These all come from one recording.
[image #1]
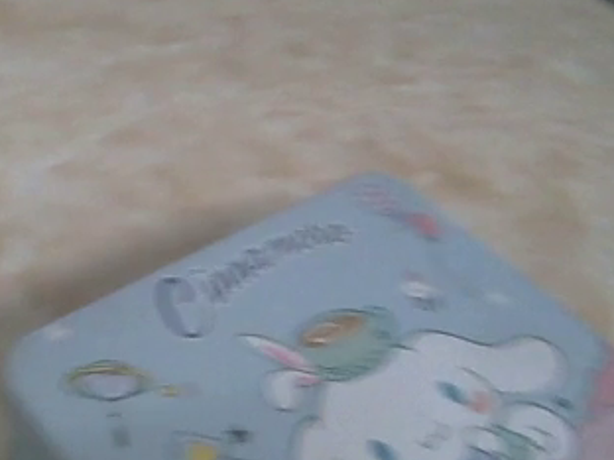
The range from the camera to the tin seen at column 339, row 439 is twenty-one centimetres.
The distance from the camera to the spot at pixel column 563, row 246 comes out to forty-five centimetres.
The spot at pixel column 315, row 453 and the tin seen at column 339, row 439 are one centimetre apart.
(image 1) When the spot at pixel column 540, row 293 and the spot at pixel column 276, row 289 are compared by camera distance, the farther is the spot at pixel column 540, row 293.
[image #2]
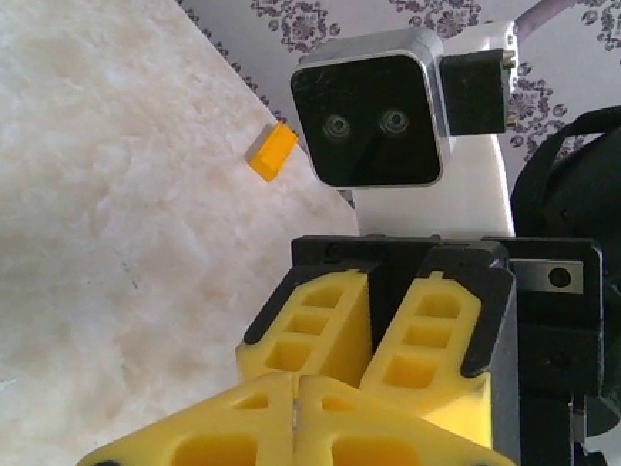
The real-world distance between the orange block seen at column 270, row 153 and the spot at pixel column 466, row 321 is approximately forty-six centimetres.
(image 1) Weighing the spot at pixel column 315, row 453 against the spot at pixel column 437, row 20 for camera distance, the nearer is the spot at pixel column 315, row 453.
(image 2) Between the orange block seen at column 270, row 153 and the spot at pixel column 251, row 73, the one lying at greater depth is the spot at pixel column 251, row 73.
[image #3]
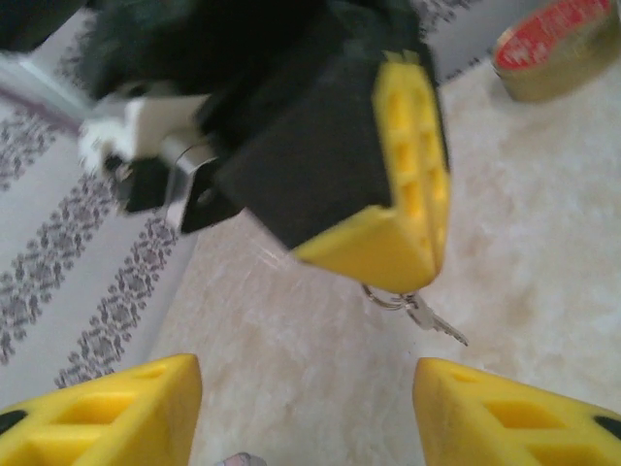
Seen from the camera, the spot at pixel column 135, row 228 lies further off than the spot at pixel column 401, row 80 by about sixty centimetres.
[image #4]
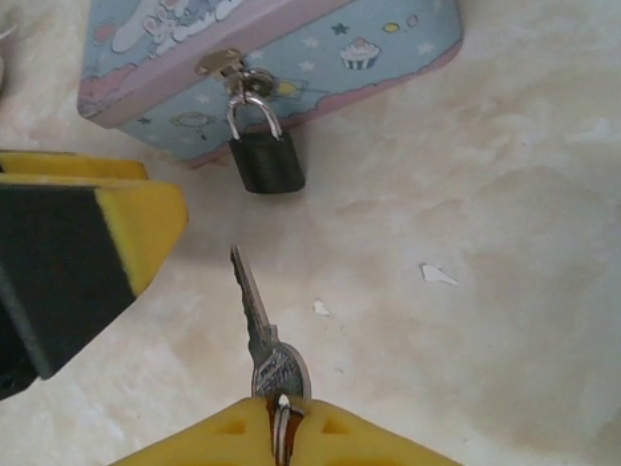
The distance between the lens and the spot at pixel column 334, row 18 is twenty centimetres.
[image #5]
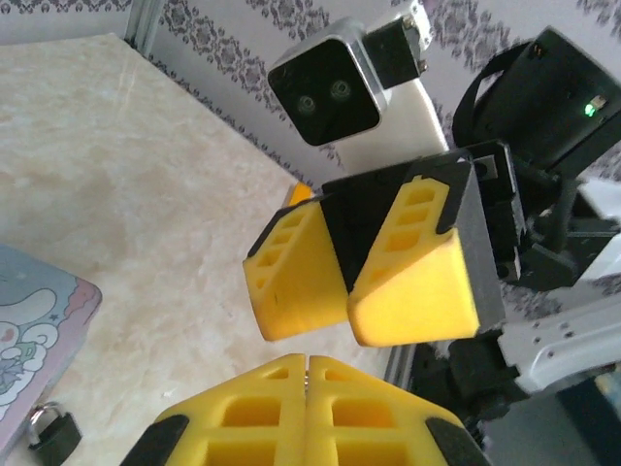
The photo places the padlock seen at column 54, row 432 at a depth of twenty-eight centimetres.
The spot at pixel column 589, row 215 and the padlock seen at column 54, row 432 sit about forty-one centimetres from each other.
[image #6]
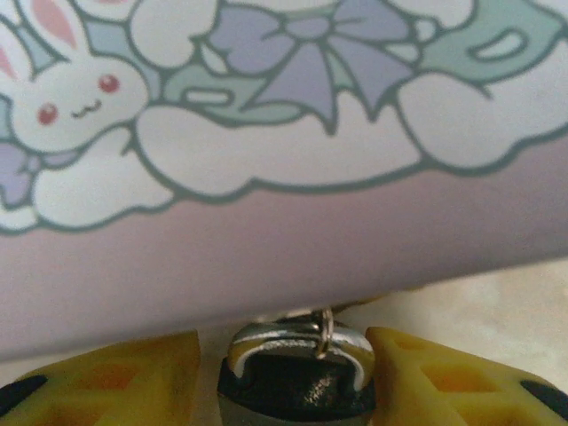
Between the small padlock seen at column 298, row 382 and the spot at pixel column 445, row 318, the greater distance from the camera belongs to the spot at pixel column 445, row 318.
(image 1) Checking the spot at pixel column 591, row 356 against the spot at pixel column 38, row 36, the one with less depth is the spot at pixel column 591, row 356.
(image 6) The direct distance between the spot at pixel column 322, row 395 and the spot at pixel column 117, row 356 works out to four centimetres.
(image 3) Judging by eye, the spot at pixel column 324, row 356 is thirty-five centimetres from the camera.
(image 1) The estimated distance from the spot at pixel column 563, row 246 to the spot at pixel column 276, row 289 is twenty-five centimetres.
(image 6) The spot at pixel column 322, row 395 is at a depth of six centimetres.
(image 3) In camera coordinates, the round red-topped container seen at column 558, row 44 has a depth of thirty-three centimetres.
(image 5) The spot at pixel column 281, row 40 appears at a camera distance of sixty-seven centimetres.
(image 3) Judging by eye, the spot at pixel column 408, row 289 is eleven centimetres from the camera.
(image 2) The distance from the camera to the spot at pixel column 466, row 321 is thirteen centimetres.
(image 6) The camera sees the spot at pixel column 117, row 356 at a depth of seven centimetres.
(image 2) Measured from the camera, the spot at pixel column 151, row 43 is fifty-six centimetres away.
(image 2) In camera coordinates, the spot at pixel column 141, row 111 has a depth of forty-nine centimetres.
